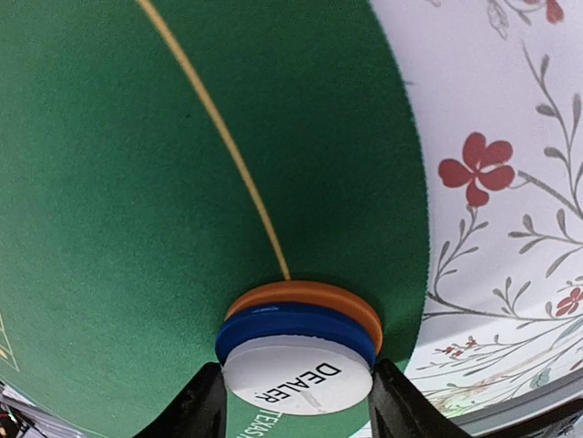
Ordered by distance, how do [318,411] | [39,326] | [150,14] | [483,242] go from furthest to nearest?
[39,326] > [318,411] > [483,242] > [150,14]

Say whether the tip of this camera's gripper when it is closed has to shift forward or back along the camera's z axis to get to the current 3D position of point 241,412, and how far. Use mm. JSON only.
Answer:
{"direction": "forward", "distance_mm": 34}

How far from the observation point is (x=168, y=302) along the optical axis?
9.0cm

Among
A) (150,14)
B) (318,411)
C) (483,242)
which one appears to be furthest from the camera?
(318,411)

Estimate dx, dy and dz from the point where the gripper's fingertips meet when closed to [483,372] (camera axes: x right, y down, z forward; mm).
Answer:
(79, 14, 11)

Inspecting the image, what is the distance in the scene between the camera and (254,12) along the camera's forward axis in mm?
49

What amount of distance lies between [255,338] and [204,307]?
0.021m

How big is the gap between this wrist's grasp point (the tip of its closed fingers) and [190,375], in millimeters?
51

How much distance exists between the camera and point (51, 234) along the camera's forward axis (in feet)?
0.270

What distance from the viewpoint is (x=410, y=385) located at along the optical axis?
7.2 cm

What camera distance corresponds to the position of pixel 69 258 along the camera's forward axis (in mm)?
87

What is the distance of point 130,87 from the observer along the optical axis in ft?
0.188

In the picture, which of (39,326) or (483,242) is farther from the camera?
(39,326)

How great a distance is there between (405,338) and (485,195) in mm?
51

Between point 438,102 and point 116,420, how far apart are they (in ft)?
0.885

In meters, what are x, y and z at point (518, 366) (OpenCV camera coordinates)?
(0.100, 0.066, 0.102)

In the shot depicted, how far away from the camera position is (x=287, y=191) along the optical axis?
0.067m

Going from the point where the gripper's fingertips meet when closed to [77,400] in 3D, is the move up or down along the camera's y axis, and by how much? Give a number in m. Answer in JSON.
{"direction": "down", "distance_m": 0.088}

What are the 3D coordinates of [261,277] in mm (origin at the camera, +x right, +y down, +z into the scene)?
(-8, 16, 80)

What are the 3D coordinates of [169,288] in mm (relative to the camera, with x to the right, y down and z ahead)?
(-37, 21, 87)

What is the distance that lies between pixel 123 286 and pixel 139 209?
3.3cm

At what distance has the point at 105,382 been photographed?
0.136 meters

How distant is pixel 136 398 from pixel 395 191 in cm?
17.2

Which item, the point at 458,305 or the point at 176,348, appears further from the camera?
the point at 176,348

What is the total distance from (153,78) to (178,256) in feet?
0.152

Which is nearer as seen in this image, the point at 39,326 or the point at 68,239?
the point at 68,239

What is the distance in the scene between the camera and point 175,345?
0.103m
